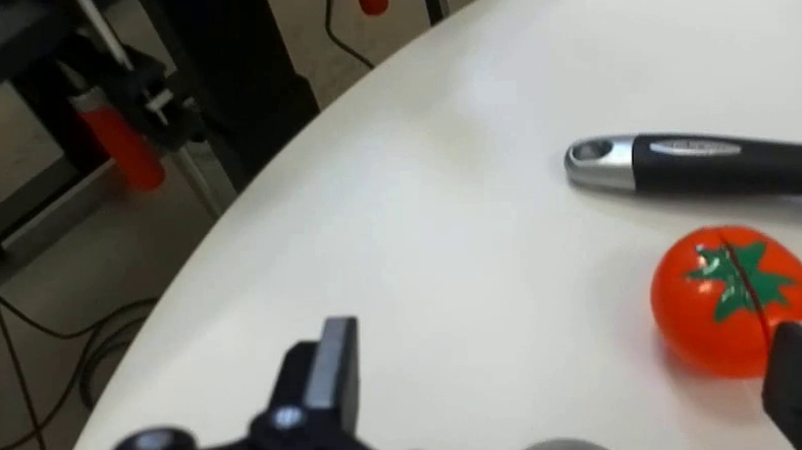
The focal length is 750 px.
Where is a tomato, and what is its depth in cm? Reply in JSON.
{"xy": [730, 307], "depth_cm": 26.5}
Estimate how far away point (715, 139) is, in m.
0.329
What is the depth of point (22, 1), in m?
0.332
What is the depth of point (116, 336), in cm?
124.4
